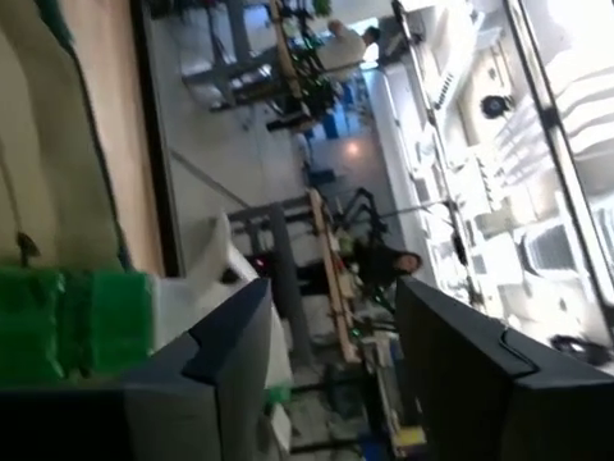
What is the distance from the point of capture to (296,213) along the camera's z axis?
10.766ft

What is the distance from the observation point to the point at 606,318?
250.2cm

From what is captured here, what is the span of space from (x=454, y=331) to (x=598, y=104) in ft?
10.342

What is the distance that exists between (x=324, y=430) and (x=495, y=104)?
354.7 centimetres

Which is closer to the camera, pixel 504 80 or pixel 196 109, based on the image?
pixel 196 109

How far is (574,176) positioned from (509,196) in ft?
5.104

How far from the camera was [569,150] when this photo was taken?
2.508 metres

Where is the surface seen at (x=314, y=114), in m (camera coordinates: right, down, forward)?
(0.073, -1.233, 4.422)

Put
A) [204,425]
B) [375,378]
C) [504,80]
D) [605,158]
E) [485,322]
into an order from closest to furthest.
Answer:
[204,425] < [485,322] < [605,158] < [375,378] < [504,80]

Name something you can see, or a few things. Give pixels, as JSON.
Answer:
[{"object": "bottle", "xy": [9, 339]}]

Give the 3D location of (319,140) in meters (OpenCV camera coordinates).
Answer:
(0.137, -1.030, 4.746)

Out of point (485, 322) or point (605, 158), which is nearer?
point (485, 322)

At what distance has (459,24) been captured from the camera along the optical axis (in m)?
4.268

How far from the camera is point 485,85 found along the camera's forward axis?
14.333 feet

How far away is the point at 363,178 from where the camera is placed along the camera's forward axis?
4622 mm

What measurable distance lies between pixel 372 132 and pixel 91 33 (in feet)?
14.613

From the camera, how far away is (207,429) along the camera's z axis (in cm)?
5.8

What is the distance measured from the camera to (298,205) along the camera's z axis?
3.273 meters
